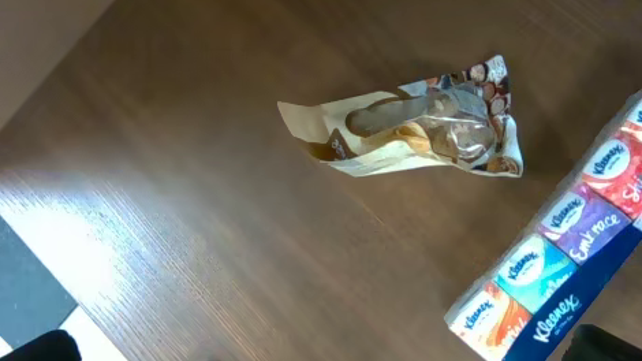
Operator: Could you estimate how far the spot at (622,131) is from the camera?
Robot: Looks like 34.6 cm.
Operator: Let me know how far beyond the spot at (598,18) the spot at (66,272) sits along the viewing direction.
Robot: by 6.8 cm
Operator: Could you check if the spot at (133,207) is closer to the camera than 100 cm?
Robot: Yep.
